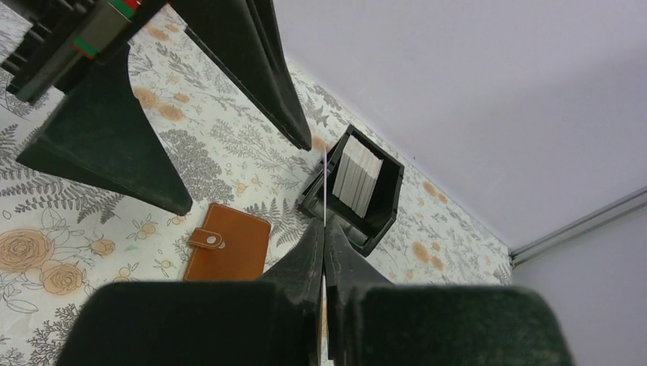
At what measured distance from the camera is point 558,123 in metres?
0.629

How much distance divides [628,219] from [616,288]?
0.160m

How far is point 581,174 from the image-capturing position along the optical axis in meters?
0.665

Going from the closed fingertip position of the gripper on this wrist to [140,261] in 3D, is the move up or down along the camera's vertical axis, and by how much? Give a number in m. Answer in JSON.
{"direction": "down", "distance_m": 0.054}

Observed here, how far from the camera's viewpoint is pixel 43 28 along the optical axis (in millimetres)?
119

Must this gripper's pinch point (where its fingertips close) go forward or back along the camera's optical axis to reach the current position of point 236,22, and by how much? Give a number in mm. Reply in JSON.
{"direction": "back", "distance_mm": 38}

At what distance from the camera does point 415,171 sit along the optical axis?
753mm

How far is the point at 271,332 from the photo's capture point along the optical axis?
34 millimetres

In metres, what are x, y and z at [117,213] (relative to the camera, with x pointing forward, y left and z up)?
(0.333, 0.213, -0.028)

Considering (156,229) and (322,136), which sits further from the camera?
(322,136)

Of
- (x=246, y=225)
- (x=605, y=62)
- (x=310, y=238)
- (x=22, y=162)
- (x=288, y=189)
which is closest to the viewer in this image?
(x=310, y=238)

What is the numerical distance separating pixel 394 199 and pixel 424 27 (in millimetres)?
356

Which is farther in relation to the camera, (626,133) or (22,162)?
(626,133)

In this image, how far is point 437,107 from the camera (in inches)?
27.28

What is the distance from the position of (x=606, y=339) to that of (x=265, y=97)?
0.689 meters

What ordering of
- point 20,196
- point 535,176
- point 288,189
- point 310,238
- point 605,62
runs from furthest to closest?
point 535,176, point 605,62, point 288,189, point 20,196, point 310,238

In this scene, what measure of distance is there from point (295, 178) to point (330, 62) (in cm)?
33.6

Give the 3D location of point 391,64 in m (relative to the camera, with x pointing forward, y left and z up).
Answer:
(0.678, -0.132, 0.252)

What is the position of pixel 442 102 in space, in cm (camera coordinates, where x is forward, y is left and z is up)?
(68.4, -24.0, 17.5)

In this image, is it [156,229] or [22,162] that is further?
[156,229]

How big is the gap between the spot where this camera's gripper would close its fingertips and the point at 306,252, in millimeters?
49

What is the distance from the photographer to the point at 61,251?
288 mm

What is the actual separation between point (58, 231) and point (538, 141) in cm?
77.4

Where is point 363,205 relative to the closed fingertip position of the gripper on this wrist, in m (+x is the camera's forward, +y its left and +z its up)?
(0.374, -0.059, -0.011)

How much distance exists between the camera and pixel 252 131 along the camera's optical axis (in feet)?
1.708

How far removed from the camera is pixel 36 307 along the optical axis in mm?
258
